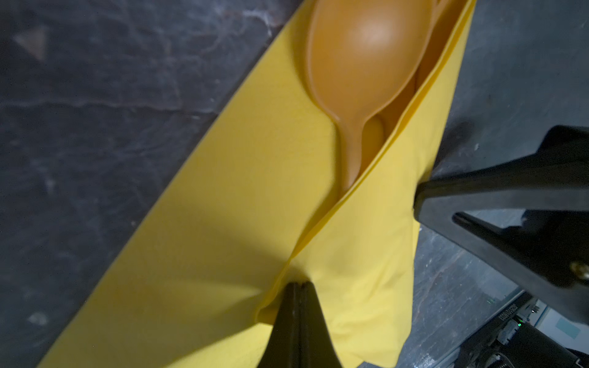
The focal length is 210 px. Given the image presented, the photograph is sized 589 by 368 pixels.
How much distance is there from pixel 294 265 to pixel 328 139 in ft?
0.166

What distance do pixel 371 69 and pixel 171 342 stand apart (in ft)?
0.373

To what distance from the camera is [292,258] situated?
3.36 inches

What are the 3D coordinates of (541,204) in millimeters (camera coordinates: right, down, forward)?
(97, 10, 82)

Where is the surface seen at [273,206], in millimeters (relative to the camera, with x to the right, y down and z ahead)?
(-9, 10, 76)

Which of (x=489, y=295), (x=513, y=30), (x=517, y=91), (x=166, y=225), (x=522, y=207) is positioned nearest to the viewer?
(x=166, y=225)

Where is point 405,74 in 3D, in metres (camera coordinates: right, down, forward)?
(0.035, -0.032, 0.068)

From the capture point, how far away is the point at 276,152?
7.0cm

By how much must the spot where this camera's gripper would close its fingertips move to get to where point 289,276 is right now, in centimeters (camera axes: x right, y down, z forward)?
(-0.3, -1.2, -0.6)

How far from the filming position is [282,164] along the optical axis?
7.2cm

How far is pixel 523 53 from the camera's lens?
4.66 inches

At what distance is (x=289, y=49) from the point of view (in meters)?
0.063

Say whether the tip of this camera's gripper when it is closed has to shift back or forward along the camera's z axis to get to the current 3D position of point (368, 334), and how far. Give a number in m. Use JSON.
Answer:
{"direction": "forward", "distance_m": 0.029}

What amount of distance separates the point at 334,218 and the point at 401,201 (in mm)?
37

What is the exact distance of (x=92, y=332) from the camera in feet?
0.211

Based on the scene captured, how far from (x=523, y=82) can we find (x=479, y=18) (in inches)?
2.66

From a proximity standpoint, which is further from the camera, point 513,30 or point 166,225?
point 513,30

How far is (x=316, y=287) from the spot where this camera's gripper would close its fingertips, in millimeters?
10

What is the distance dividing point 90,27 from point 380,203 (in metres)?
0.103

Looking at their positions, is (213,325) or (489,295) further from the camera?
(489,295)

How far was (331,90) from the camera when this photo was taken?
0.212 feet

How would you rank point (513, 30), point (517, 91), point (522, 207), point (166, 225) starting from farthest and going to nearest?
point (517, 91)
point (513, 30)
point (522, 207)
point (166, 225)

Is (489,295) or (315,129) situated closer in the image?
(315,129)

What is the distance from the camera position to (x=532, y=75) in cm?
13.0

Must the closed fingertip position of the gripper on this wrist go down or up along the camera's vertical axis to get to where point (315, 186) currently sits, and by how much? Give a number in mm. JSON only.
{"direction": "up", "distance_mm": 48}

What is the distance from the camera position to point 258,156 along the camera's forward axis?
0.224 feet

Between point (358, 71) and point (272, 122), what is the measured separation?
1.20 inches
